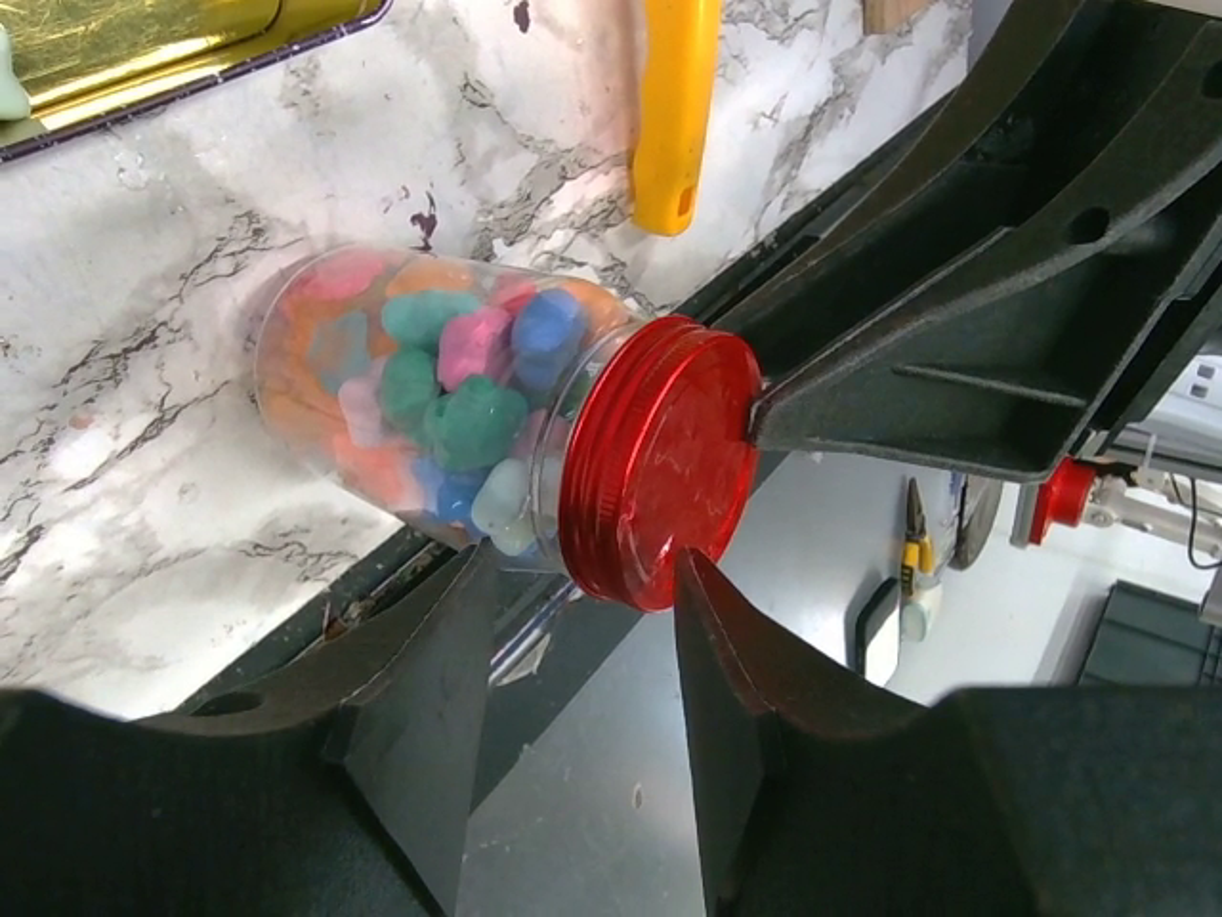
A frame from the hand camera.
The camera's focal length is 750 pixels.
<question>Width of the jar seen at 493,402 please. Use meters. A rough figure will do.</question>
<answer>0.07</answer>
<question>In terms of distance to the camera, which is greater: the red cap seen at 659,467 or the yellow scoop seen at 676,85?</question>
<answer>yellow scoop</answer>
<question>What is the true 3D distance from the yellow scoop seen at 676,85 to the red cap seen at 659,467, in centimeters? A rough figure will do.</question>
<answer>20</answer>
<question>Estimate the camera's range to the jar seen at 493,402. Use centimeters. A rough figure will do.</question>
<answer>16</answer>
